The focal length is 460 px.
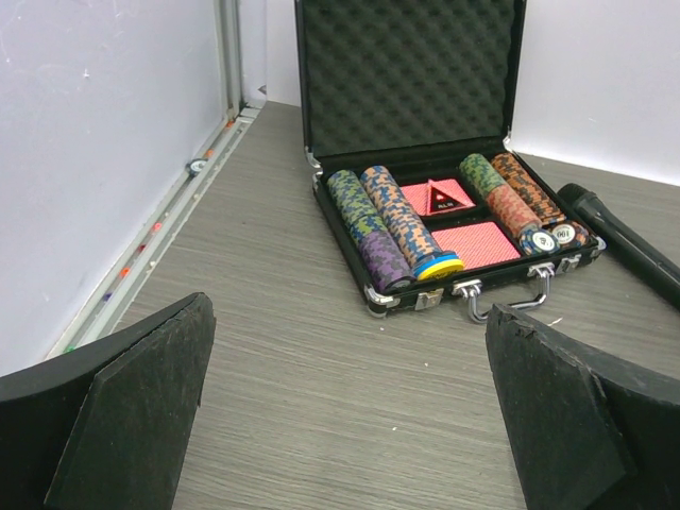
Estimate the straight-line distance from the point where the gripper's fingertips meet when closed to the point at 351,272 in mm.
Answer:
343

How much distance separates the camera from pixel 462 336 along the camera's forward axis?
45.9cm

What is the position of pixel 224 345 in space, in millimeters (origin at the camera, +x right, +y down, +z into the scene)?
(-106, 84, 429)

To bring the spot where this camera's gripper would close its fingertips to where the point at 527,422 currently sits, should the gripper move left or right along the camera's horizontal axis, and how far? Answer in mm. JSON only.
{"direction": "right", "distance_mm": 43}

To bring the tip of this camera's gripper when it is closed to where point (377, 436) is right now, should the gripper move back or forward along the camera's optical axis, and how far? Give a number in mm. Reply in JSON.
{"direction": "forward", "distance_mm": 234}

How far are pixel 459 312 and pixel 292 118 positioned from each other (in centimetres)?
40.5

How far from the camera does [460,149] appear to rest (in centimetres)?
62.5

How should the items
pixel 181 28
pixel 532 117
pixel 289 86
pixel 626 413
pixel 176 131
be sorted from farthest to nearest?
pixel 289 86
pixel 532 117
pixel 176 131
pixel 181 28
pixel 626 413

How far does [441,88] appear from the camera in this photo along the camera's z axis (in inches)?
23.26

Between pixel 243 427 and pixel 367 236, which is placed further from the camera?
pixel 367 236

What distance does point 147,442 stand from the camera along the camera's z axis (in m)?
0.104

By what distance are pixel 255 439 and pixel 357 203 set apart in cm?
26.7

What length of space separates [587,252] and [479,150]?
0.206 meters

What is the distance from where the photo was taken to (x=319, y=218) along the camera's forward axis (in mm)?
560

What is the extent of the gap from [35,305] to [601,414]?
18.81 inches

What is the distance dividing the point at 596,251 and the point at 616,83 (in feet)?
0.916

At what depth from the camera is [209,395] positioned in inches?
15.53

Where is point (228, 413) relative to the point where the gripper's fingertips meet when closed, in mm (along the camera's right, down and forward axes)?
(-95, 114, 236)

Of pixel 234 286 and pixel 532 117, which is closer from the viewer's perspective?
pixel 234 286

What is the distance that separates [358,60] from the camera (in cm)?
54.1

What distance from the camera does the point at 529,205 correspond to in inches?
22.09

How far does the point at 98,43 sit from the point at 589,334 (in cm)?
56.6

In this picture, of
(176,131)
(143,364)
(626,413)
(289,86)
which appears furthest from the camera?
(289,86)

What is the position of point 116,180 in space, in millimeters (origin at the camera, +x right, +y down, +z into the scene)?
(-245, -82, 512)

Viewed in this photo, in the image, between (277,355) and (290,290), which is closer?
(277,355)

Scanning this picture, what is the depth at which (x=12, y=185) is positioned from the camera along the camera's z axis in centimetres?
37.3

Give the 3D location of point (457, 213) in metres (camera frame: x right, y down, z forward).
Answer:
(0.145, -0.052, 0.560)
